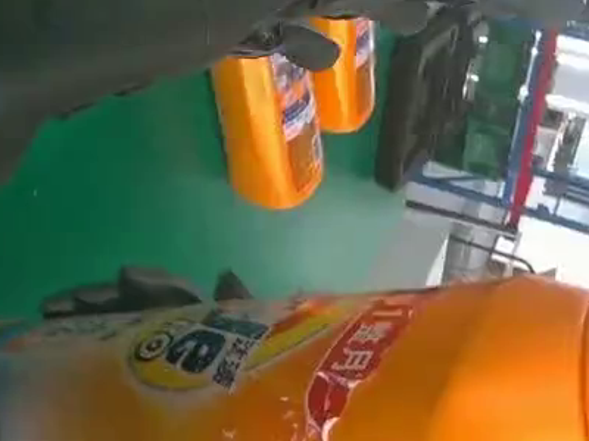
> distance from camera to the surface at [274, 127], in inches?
19.0 inches
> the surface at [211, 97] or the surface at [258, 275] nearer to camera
the surface at [211, 97]
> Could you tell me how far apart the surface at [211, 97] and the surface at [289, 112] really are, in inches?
2.3 inches
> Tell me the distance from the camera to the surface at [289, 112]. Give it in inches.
19.2 inches
